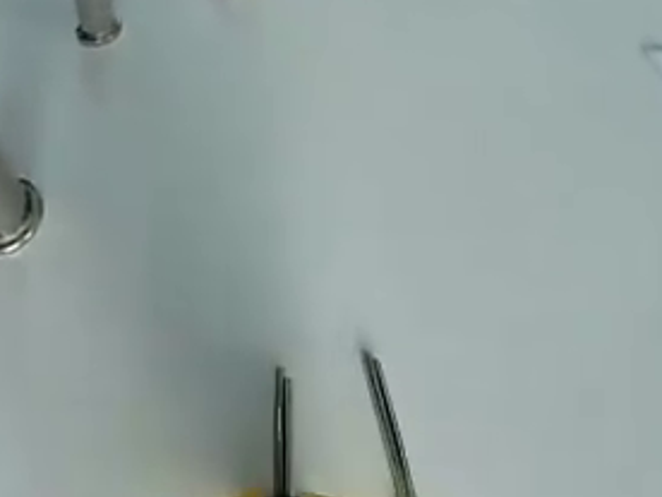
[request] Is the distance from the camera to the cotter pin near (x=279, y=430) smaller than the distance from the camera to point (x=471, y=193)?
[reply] yes
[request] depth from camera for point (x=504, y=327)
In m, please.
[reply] 0.156 meters.
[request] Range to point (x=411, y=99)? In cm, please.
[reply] About 19.0 centimeters from the camera.
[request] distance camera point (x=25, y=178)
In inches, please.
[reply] 5.7 inches.
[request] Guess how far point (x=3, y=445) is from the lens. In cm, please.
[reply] 11.0 centimeters or so.
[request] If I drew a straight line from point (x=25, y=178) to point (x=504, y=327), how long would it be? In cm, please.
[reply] 16.4 centimeters or so.
